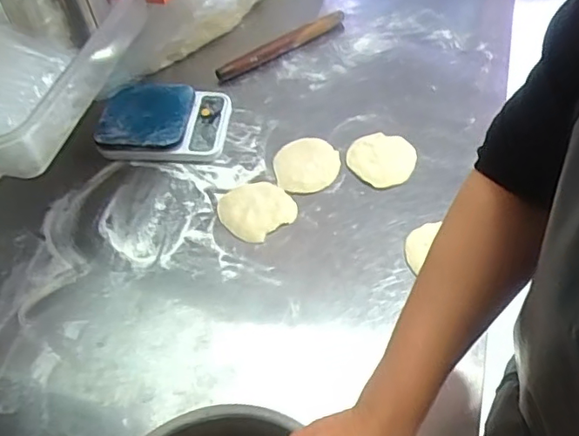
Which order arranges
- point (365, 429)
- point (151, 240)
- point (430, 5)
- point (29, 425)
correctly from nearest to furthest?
point (365, 429) < point (29, 425) < point (151, 240) < point (430, 5)

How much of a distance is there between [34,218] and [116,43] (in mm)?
327

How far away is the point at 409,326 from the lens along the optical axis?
0.422 meters

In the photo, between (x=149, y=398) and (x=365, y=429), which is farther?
(x=149, y=398)

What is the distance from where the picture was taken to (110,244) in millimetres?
757

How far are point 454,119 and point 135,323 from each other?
20.96 inches

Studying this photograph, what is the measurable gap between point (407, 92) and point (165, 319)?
19.59 inches

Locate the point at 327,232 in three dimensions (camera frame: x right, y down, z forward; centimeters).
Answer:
(5.1, 1.9, 73.6)

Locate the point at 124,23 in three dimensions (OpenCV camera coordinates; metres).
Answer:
(-0.166, -0.198, 0.589)

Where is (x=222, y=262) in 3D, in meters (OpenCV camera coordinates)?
(-0.084, 0.056, 0.724)

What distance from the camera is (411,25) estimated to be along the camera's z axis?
983 mm

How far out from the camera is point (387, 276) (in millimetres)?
686

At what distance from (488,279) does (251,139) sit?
51.3 centimetres

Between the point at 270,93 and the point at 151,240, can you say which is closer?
the point at 151,240

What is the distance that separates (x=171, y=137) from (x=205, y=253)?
19.0cm

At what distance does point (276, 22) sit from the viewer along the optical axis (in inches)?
42.13

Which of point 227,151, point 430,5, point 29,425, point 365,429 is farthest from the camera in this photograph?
point 430,5

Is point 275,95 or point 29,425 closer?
point 29,425

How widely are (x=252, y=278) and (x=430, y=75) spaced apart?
450 mm

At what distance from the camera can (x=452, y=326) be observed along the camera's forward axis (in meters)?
0.408

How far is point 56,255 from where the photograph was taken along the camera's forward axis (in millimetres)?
757

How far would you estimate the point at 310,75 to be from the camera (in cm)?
92.5

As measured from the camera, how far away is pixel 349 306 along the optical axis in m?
0.665
